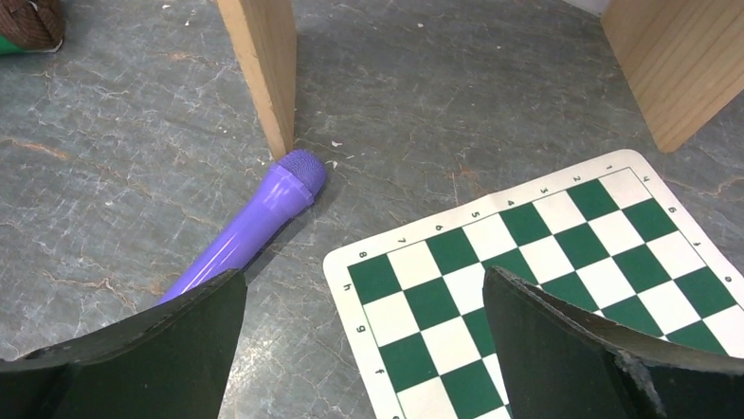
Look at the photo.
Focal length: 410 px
The lateral shift required before the jaws line up with the checkered board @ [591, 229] is 206mm right.
Taken left-right from the claw, the purple tube is located 62mm left.
The gripper's remaining advance to be level with the purple tube is 169mm.
